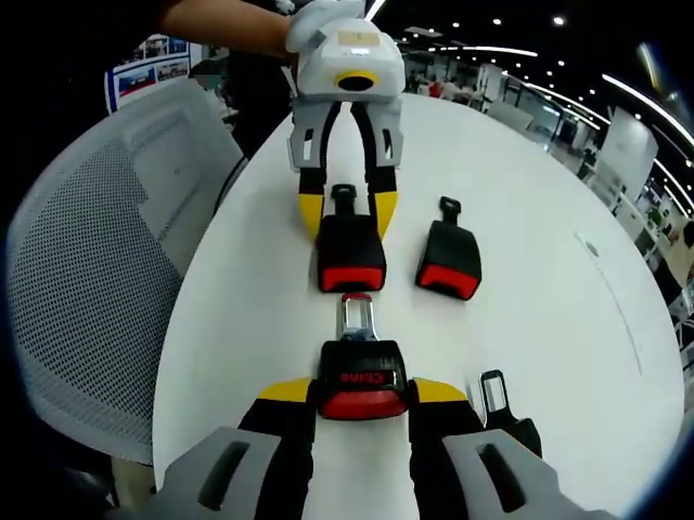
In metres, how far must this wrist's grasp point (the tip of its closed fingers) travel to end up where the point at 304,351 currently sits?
0.046

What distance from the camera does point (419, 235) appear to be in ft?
0.767

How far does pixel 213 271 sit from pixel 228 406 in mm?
125

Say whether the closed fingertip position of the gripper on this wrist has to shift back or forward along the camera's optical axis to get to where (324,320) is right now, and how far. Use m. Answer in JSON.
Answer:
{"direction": "forward", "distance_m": 0.041}

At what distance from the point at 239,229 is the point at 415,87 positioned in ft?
19.031

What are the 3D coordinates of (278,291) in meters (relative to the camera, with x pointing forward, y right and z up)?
(0.180, -0.062, -0.018)

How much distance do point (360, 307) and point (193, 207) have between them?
0.352 m

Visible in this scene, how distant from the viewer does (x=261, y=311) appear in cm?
16.7

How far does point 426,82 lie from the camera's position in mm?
3755

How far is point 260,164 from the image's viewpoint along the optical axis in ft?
1.086

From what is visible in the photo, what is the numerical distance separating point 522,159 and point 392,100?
0.622 meters

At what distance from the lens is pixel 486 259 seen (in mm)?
219

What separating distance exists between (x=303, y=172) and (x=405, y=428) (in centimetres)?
20.6

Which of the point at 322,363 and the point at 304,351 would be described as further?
the point at 304,351

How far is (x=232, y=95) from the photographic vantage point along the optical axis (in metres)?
0.784

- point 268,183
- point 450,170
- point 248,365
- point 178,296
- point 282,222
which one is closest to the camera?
point 248,365

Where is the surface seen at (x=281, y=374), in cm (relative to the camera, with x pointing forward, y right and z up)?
(13.8, -4.9, -7.1)

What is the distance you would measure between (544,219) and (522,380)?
0.314m

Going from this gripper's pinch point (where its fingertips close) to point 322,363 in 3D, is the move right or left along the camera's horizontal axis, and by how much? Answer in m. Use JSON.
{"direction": "left", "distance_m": 0.022}

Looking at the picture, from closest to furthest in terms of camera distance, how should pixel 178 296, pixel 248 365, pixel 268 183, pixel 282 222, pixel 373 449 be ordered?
pixel 373 449, pixel 248 365, pixel 178 296, pixel 282 222, pixel 268 183

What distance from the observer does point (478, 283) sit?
16.4 cm

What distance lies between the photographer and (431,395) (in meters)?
0.084

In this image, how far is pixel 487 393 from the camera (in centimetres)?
12.5

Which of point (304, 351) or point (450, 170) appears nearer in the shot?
point (304, 351)

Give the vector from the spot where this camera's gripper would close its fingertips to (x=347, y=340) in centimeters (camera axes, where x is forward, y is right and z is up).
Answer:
(0.7, -0.8, 1.9)

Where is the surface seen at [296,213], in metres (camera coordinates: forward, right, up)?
(0.245, -0.064, 0.062)

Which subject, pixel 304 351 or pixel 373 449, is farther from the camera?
pixel 304 351
